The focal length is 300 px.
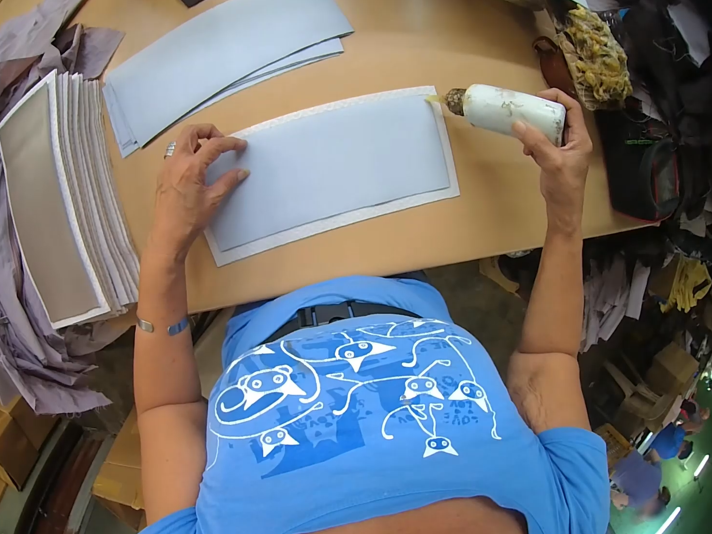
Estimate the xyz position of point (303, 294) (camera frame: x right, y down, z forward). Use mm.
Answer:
(-54, 28, 300)

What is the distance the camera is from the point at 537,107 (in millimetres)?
192

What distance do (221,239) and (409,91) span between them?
0.26 meters

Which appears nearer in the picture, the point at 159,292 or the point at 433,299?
the point at 159,292

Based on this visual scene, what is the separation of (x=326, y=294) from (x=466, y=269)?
1.05m

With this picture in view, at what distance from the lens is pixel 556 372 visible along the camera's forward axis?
0.24 m

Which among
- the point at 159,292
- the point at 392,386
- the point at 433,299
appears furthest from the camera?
the point at 433,299

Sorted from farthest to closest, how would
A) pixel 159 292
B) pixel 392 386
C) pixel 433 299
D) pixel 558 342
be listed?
1. pixel 433 299
2. pixel 558 342
3. pixel 159 292
4. pixel 392 386

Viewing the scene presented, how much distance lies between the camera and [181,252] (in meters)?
0.23

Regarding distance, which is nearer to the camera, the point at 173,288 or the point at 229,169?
the point at 173,288

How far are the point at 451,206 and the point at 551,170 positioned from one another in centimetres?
13.6

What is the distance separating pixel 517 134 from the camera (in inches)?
8.34

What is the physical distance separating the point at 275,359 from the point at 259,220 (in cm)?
15.5

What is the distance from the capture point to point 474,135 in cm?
29.7

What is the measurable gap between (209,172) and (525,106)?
302mm

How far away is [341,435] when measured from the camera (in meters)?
0.16

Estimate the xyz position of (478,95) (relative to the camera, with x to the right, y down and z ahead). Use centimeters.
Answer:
(11.3, -15.9, 22.2)

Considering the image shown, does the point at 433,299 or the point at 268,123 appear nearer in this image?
the point at 268,123

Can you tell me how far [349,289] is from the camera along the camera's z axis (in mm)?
297

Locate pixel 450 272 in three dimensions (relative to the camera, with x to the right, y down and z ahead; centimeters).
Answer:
(40.5, 1.9, 123.3)

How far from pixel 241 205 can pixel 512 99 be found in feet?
0.93

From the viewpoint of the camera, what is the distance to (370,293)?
0.30m

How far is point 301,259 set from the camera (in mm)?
319
